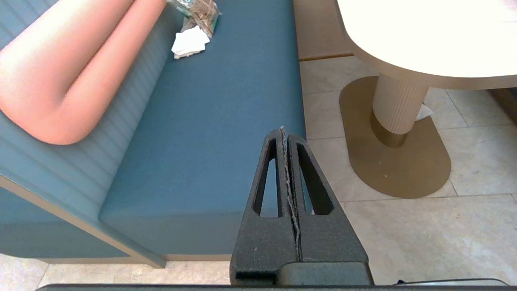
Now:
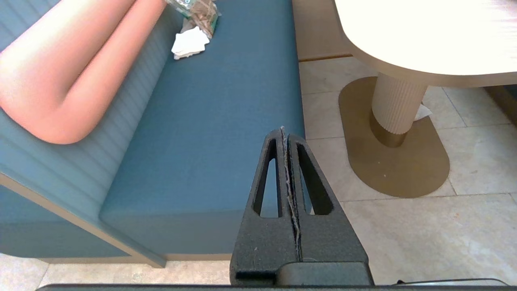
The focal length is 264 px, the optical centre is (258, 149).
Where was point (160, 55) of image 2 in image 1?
[160, 54]
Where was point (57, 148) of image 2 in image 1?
[56, 148]
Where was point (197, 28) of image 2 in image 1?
[197, 27]
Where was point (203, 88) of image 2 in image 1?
[203, 88]
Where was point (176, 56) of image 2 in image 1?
[176, 56]
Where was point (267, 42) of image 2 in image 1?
[268, 42]
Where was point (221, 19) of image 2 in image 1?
[221, 18]
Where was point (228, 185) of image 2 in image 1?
[228, 186]
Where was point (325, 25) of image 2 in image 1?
[326, 24]
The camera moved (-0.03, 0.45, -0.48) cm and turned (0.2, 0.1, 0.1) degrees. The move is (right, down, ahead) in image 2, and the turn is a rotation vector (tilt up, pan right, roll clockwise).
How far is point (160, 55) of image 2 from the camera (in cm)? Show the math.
In image 1: (160, 54)
Lens distortion: small
With the camera's turn undone = (160, 54) rotated by (-0.2, -0.1, -0.1) degrees = (159, 55)
Parallax in x = 159 - 160 = -1 px, too small to triangulate
Depth ≈ 104.3 cm
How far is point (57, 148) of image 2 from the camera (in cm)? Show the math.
In image 1: (56, 148)
Lens distortion: small
With the camera's turn undone = (56, 148) rotated by (-0.2, -0.1, -0.1) degrees = (55, 149)
Parallax in x = 55 - 57 = -2 px, too small to triangulate
Depth ≈ 62.2 cm
